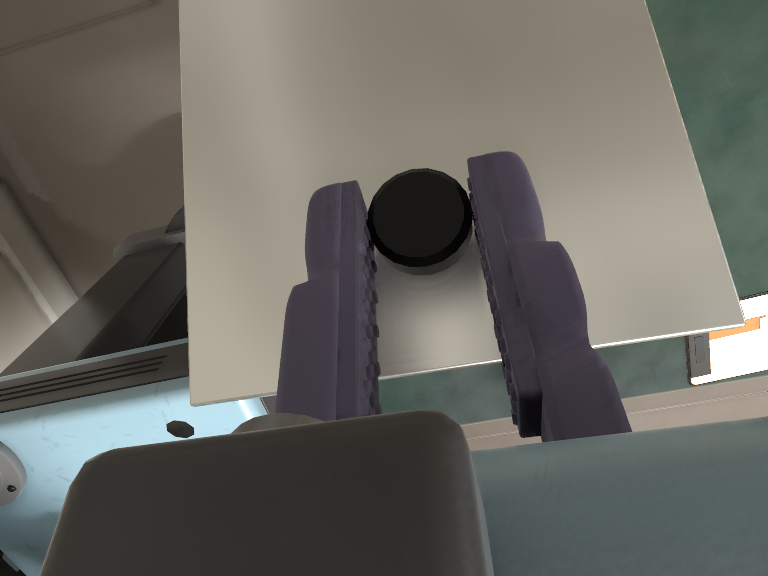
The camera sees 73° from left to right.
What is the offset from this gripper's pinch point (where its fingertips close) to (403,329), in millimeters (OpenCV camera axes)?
(8, 28, 8)

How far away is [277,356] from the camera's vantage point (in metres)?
0.129

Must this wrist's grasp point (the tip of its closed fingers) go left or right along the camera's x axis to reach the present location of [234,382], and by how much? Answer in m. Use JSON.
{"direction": "left", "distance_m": 0.034}

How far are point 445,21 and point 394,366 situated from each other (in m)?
0.095

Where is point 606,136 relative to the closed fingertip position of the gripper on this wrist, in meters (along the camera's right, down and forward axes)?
(0.058, -0.018, 0.010)

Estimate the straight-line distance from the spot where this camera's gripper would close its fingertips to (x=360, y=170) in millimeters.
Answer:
23

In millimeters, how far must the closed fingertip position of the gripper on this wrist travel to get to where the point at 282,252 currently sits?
31

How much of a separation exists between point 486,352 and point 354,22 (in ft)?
0.328

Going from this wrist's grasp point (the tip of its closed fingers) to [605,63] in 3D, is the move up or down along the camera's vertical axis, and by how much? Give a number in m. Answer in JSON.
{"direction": "up", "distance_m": 0.038}

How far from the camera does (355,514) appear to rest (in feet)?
0.111

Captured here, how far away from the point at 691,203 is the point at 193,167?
0.419 ft

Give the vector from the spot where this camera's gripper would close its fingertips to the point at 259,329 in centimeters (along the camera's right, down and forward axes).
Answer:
(-2.8, 2.9, 1.4)

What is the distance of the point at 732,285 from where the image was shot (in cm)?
11.4

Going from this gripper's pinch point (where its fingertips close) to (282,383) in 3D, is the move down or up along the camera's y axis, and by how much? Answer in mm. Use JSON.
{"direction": "down", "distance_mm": 34}

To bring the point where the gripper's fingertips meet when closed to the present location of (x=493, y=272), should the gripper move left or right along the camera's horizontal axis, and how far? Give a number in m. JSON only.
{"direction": "right", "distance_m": 0.022}

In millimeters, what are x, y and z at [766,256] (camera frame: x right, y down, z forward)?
(251, -21, 343)

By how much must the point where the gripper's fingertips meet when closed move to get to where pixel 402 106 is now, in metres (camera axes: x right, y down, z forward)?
(0.008, -0.030, 0.022)

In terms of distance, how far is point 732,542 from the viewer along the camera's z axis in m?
0.046

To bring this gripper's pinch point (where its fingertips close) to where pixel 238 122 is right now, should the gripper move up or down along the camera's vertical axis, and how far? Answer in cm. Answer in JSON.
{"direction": "up", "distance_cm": 2.8}

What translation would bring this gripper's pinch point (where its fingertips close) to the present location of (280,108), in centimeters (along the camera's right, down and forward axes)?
(-2.6, -3.2, 2.9)
